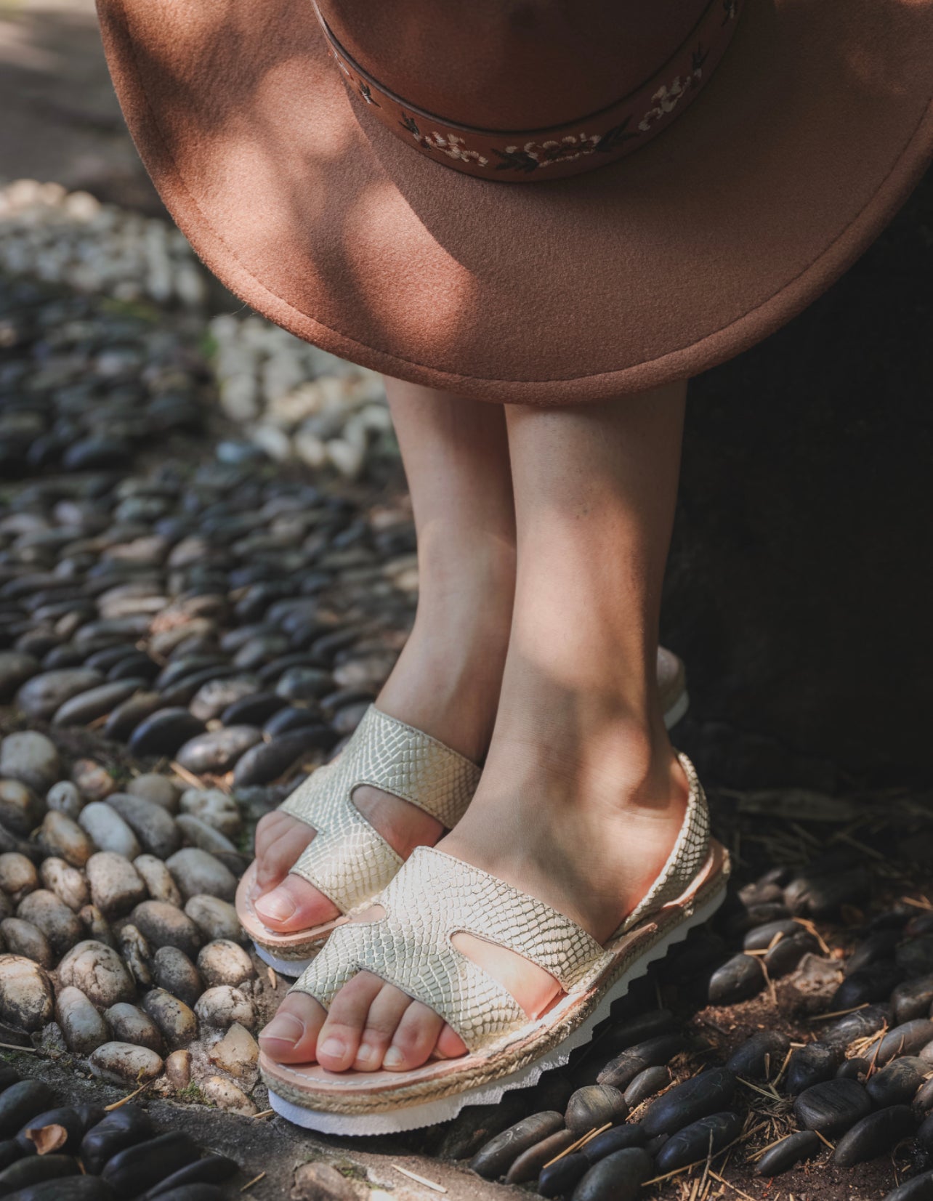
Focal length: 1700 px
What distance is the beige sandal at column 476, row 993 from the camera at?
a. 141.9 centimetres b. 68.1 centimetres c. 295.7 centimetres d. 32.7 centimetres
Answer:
b
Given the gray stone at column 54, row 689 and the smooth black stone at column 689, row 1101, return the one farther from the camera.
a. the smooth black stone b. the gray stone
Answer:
b
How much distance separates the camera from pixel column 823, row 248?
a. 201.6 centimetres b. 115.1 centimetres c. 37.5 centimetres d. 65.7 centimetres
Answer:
d
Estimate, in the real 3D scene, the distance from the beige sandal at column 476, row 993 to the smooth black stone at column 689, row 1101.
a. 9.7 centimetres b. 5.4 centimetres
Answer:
a
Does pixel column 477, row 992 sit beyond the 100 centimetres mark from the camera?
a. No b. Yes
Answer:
a
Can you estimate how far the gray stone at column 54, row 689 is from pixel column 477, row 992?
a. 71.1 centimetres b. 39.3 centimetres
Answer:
b
